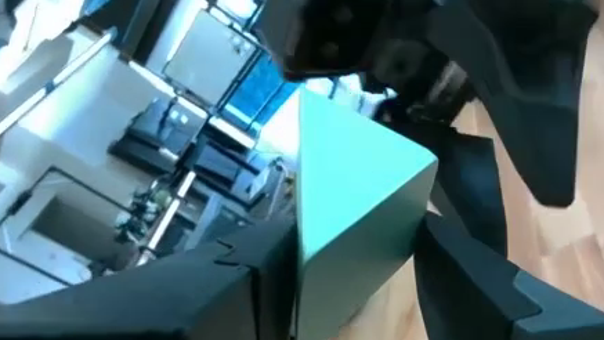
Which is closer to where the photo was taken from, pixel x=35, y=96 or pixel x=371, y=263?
Should be pixel x=371, y=263.
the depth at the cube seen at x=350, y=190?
I'd say 0.09 m.
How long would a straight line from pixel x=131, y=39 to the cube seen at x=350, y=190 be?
About 5.21 m apart.
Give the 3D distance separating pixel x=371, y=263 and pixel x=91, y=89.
The distance is about 4.99 m.
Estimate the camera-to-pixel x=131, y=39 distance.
4.77 m.
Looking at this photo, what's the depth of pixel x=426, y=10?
The depth is 0.19 m.
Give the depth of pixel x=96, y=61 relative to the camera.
Pixel x=96, y=61 sits about 4.68 m away.
